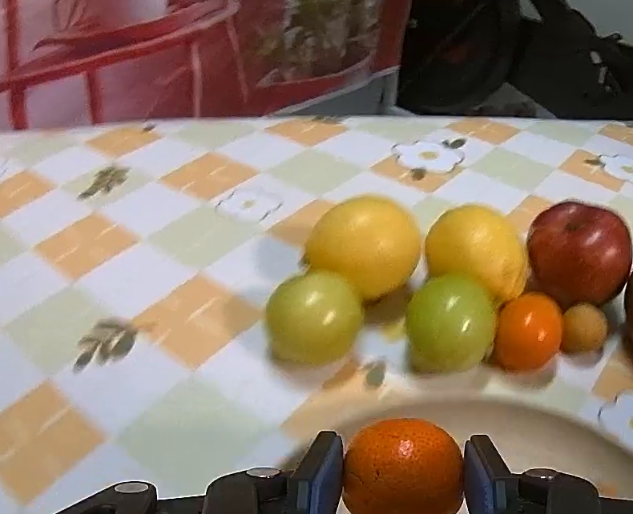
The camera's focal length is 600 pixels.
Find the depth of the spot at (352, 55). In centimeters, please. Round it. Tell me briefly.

126 centimetres or so.

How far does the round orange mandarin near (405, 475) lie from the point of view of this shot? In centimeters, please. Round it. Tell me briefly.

Roughly 14 centimetres.

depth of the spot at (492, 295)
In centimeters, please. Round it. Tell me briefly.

Depth: 30 centimetres.

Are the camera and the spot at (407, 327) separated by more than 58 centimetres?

no

